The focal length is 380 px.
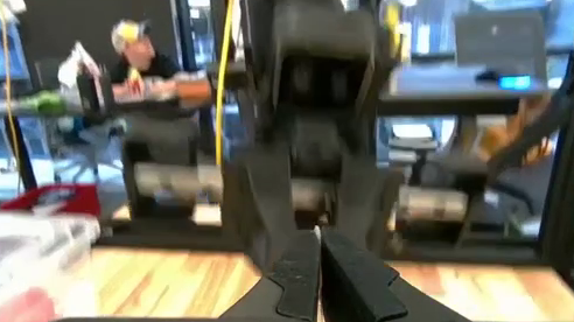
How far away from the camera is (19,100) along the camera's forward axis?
205.5 centimetres

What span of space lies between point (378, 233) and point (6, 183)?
3610 millimetres

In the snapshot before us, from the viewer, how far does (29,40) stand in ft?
10.366

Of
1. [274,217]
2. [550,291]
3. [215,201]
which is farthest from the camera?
[550,291]

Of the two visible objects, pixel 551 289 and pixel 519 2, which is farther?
pixel 519 2

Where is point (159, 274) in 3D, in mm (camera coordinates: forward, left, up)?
(547, 191, -170)

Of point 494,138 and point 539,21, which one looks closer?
point 494,138

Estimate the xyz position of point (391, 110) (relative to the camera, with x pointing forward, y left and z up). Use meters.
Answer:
(0.881, -0.239, 0.115)

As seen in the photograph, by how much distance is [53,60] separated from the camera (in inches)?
116.23

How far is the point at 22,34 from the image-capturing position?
3.152 m

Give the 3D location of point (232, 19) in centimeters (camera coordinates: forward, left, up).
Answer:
(93.5, 13.3, 34.4)

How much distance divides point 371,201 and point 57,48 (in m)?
3.691

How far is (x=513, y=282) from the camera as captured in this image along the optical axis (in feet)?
1.661

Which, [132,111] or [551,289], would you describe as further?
[132,111]

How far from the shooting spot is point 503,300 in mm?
474

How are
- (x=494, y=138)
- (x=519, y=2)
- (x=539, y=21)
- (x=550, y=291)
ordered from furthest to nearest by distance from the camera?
(x=519, y=2), (x=539, y=21), (x=494, y=138), (x=550, y=291)

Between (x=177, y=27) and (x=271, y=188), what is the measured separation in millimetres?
3176

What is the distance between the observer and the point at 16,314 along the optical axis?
0.987 ft

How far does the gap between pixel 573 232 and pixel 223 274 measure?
1.579ft

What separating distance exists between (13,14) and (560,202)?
3.902 metres

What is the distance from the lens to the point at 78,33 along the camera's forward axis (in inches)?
121.93

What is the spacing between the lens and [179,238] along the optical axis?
2.059 feet

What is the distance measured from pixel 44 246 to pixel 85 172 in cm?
304.8
